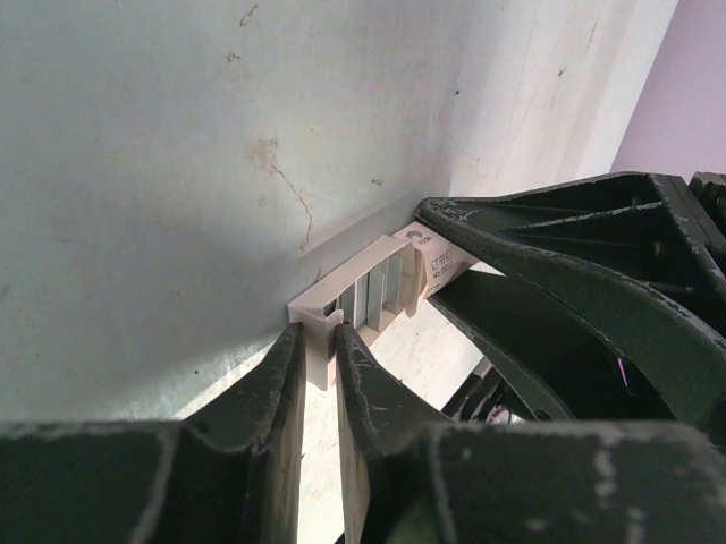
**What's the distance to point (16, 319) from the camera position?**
approx. 7.9 centimetres

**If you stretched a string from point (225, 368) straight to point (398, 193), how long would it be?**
approx. 8.9 centimetres

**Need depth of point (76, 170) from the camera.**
approx. 7.8 centimetres

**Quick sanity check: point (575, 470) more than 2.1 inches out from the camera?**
no

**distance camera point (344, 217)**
approx. 15.5 centimetres

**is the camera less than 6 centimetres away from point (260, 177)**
no

